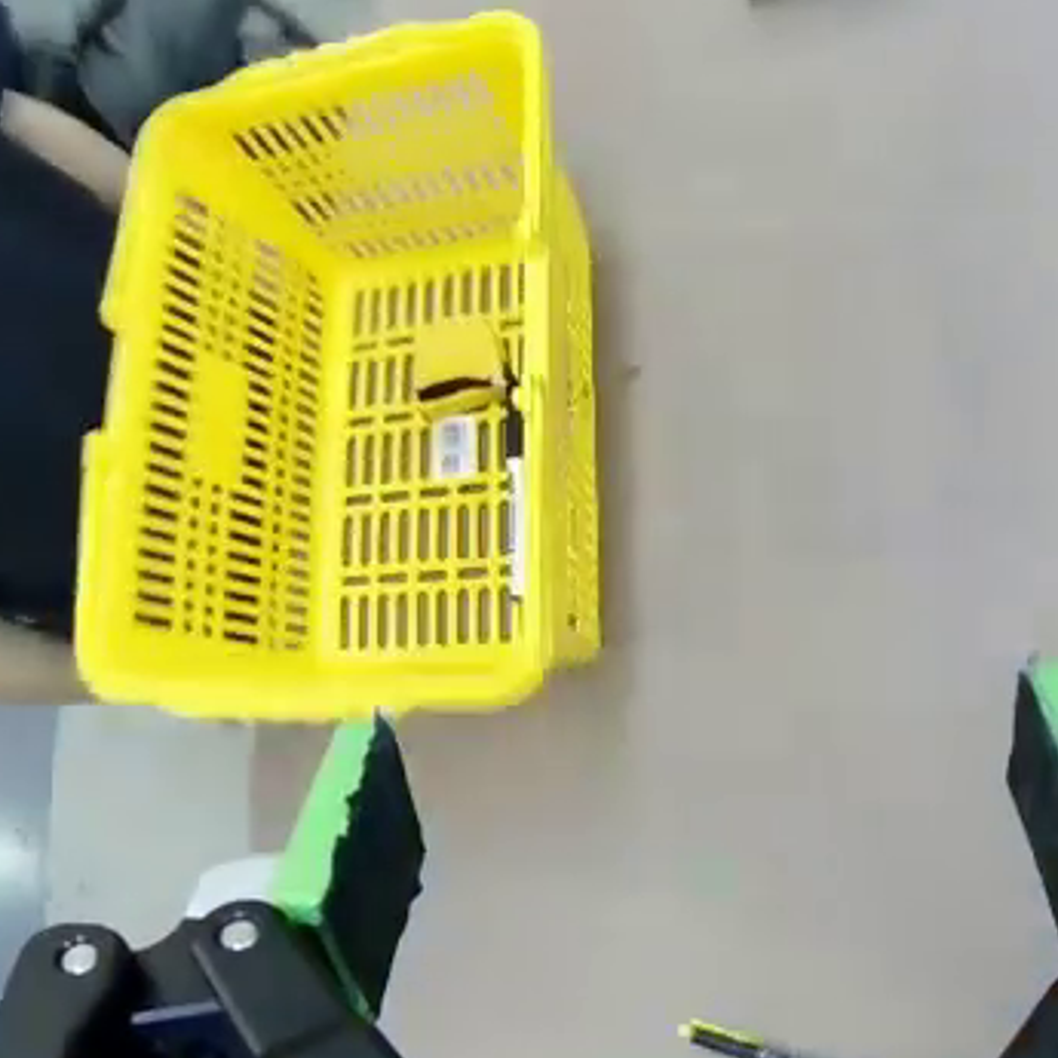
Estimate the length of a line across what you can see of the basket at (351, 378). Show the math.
Physical size: about 27.5 cm
Opposite edges: (112, 373), (593, 362)
Size in the image = sqrt((593 - 112)^2 + (373 - 362)^2) = 481 px
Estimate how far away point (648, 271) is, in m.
0.70
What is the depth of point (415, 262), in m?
0.74
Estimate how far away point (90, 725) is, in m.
1.72
